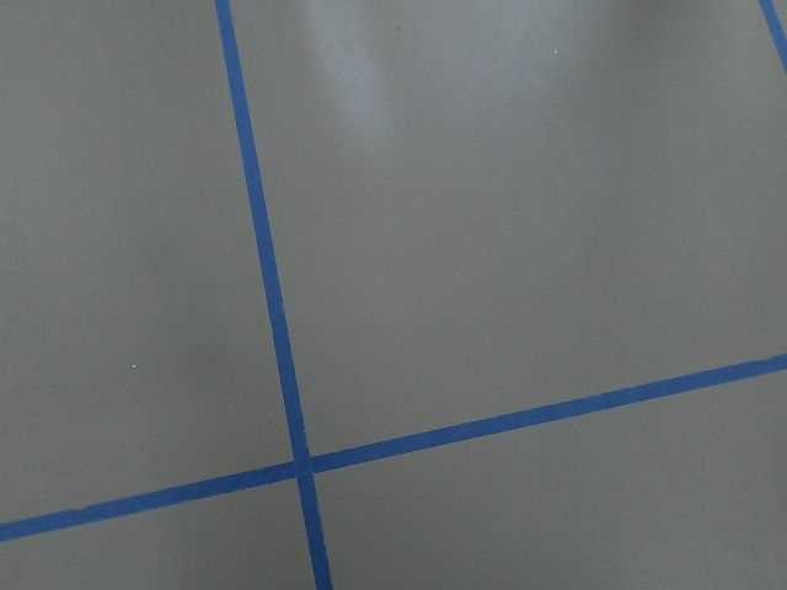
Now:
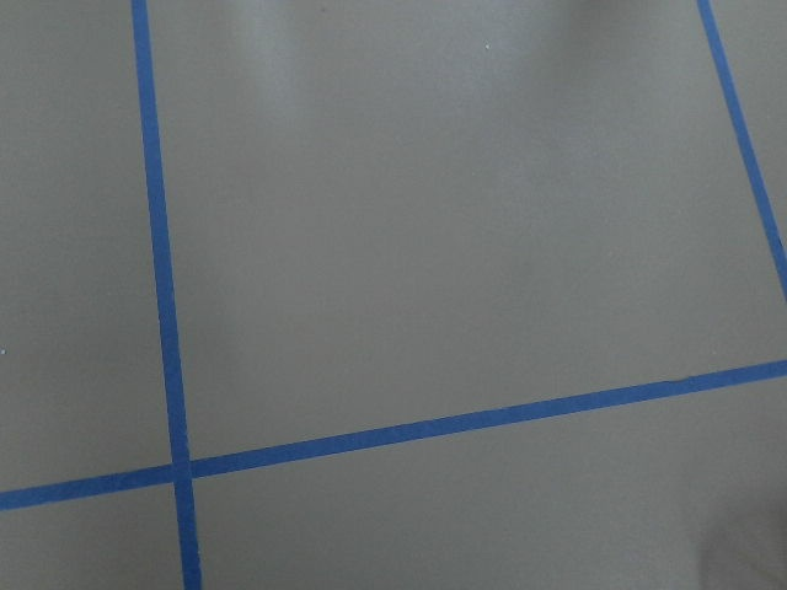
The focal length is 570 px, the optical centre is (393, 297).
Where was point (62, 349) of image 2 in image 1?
[186, 360]
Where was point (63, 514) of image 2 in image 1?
[199, 511]
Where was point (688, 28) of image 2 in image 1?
[748, 19]
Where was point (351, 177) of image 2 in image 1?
[436, 185]
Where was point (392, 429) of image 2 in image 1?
[494, 419]
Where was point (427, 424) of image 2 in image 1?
[526, 413]
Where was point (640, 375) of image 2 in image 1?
[727, 356]
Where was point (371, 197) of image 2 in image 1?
[457, 202]
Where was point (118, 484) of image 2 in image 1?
[247, 482]
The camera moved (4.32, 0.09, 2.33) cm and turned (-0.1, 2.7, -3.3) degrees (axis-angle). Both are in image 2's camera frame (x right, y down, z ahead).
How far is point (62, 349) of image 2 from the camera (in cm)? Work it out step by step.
Match in image 1: (186, 360)
Lens distortion: small
Corrected for the turn = (186, 360) rotated by (0.1, -2.7, 3.3) degrees = (152, 347)
Parallax in x = 152 - 62 = 90 px
Pixels from centre = 152 - 393 = -241 px
Depth = (focal length * move right - pixels from centre * move ahead) / parallax = (570 * 4.32 - (-241) * 2.33) / 90 = (2462.4 - (-561.53)) / 90 = 3023.93 / 90 = 33.6 cm
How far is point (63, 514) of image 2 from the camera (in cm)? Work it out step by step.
Match in image 1: (199, 511)
Lens distortion: small
Corrected for the turn = (199, 511) rotated by (0.1, -2.7, 3.3) degrees = (156, 501)
Parallax in x = 156 - 63 = 93 px
Pixels from centre = 156 - 393 = -237 px
Depth = (focal length * move right - pixels from centre * move ahead) / parallax = (570 * 4.32 - (-237) * 2.33) / 93 = (2462.4 - (-552.21)) / 93 = 3014.61 / 93 = 32.4 cm
